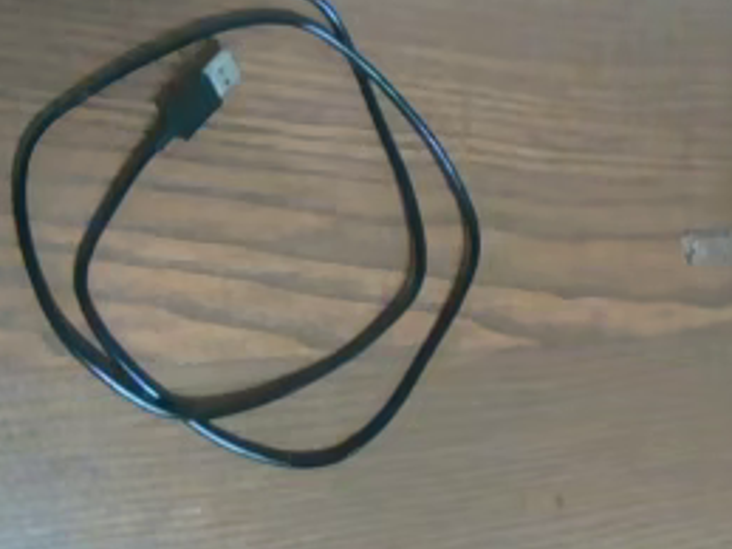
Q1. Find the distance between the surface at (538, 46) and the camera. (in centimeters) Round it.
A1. 43 centimeters

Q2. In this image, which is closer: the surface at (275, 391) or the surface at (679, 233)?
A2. the surface at (275, 391)

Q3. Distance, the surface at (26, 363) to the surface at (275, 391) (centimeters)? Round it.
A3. 9 centimeters

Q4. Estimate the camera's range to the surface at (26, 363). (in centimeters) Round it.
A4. 30 centimeters

